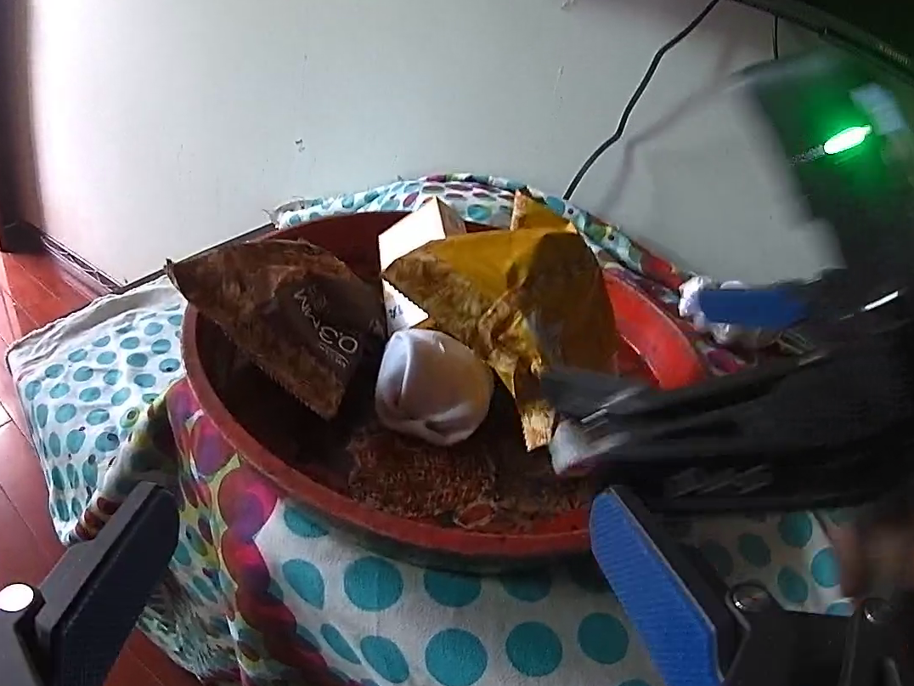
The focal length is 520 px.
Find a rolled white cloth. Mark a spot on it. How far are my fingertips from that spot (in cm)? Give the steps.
Where the fingertips would meet: pixel (383, 469), depth ≈ 13.1 cm
Rolled white cloth: pixel (435, 394), depth ≈ 25.6 cm
Ahead = object depth − fingertip depth = 25.6 − 13.1 = 12.5 cm
Right of the fingertips ≈ 2.5 cm
Down from the fingertips ≈ -0.5 cm
Distance = √(ahead² + right² + down²) = √(12.5² + 2.5² + (-0.5)²) = 12.8 cm
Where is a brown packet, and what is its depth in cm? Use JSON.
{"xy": [290, 325], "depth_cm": 26.7}
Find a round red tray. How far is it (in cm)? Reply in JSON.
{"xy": [562, 542], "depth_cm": 17.7}
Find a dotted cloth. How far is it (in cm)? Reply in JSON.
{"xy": [477, 666], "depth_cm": 17.1}
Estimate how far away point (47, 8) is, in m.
1.071
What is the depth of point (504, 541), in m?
0.177
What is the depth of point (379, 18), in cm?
62.0
